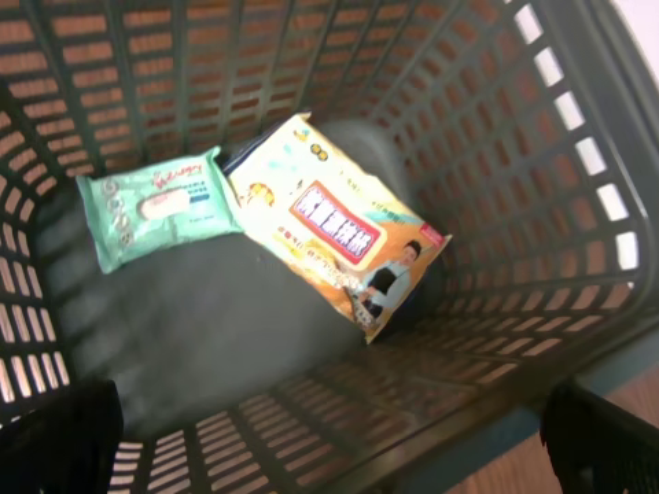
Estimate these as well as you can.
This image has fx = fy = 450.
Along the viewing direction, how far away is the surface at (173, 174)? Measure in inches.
The depth is 15.3 in.

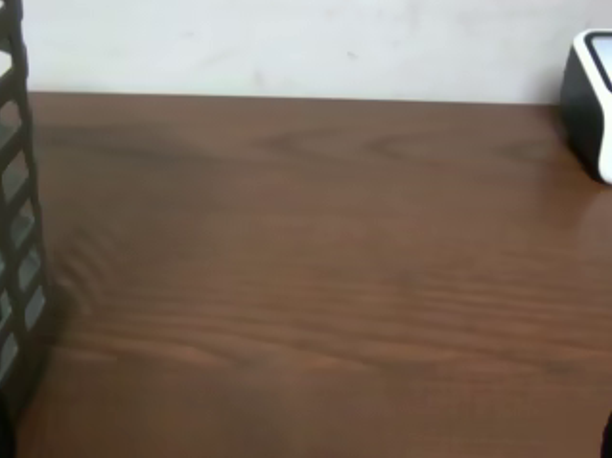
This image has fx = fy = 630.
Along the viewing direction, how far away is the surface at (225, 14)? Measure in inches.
The depth is 22.3 in.

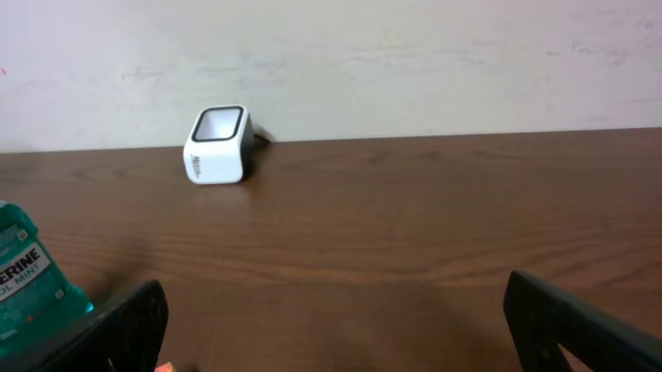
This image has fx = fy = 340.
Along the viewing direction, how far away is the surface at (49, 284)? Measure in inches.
The depth is 10.5 in.

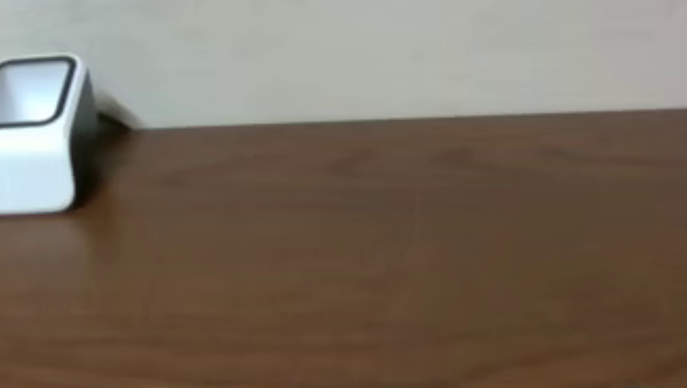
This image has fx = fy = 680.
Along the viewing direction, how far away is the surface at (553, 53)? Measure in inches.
The depth is 22.9 in.

